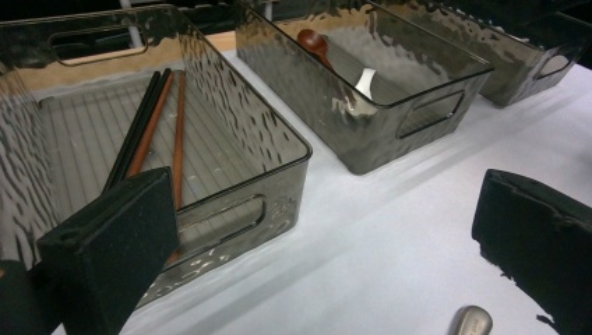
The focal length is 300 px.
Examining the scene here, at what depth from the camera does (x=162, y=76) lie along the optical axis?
1.134 feet

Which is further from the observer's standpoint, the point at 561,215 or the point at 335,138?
the point at 335,138

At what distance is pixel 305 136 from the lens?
0.31 metres

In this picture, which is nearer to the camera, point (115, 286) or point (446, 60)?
point (115, 286)

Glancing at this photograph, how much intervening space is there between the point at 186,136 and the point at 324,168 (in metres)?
0.14

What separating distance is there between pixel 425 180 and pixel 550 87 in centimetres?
30.8

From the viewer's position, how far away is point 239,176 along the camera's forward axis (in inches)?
10.26

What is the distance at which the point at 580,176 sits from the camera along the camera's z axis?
301mm

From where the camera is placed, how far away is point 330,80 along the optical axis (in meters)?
0.25

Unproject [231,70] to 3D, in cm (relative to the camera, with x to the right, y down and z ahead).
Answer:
(-5.2, -7.8, 24.3)

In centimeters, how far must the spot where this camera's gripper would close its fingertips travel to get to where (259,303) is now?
11.6

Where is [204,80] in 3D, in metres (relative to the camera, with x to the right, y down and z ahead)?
(-0.094, -0.090, 0.311)

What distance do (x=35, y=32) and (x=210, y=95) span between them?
157mm

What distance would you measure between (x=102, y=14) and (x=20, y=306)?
32.7 cm

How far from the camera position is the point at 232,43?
46.6 centimetres

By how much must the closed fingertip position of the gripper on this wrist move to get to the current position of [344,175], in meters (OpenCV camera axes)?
(0.034, -0.001, 0.162)

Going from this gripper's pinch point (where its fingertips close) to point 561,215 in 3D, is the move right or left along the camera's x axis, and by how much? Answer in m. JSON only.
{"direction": "right", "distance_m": 0.045}

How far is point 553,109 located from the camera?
0.39 metres

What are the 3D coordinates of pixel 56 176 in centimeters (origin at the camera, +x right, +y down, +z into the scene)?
(-19.4, 0.7, 24.3)

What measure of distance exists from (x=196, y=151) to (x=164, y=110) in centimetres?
7.2

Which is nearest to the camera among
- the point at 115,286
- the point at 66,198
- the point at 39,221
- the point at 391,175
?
the point at 115,286

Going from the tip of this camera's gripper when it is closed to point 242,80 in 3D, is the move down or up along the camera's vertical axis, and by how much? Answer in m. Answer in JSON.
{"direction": "up", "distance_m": 0.074}

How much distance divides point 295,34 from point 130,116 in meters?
0.26

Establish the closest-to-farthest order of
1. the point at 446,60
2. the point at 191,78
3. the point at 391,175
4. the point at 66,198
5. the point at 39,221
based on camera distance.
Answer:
1. the point at 39,221
2. the point at 66,198
3. the point at 391,175
4. the point at 446,60
5. the point at 191,78

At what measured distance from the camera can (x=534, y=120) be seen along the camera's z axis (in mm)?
365

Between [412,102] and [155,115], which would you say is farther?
[155,115]

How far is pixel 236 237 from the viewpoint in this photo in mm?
191
